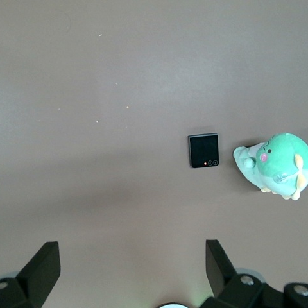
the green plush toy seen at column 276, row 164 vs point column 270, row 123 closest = The green plush toy seen at column 276, row 164.
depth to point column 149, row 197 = 65 centimeters.
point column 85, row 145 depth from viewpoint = 62 centimeters.
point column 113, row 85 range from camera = 60 centimeters.
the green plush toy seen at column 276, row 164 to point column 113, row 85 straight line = 40 centimeters.
